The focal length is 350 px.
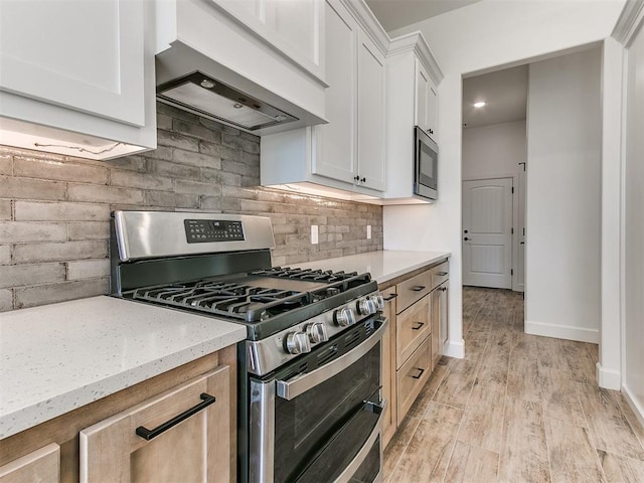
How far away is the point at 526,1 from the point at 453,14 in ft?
1.82

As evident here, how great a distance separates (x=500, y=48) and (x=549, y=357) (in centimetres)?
263

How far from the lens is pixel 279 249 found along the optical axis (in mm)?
1942

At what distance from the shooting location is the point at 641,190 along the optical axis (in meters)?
2.02

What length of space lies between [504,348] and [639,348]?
4.06 ft

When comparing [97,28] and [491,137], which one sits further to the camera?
[491,137]

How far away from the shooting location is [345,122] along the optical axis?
1.98 metres

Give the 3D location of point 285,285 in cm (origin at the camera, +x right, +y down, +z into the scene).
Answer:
(-14, 17, 133)

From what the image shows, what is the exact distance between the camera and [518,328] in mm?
3836

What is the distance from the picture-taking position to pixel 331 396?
1.08 metres

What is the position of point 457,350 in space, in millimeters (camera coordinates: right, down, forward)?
(1161, 937, 2980)

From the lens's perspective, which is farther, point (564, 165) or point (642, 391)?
point (564, 165)

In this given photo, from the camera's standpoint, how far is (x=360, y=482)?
124 centimetres

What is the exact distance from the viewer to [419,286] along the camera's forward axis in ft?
6.88

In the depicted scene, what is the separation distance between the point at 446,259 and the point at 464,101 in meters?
3.11

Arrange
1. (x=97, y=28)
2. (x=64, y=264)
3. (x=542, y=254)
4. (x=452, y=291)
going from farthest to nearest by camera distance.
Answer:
(x=542, y=254) > (x=452, y=291) > (x=64, y=264) > (x=97, y=28)

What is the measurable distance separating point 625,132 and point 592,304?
73.9 inches

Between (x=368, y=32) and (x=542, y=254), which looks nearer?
(x=368, y=32)

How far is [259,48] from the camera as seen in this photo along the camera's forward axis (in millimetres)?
1198

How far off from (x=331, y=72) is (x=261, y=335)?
151 centimetres

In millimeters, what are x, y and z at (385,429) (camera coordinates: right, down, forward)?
(299, 877, 1623)

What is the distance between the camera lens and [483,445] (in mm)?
1781

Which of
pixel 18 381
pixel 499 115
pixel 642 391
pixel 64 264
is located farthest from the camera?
pixel 499 115
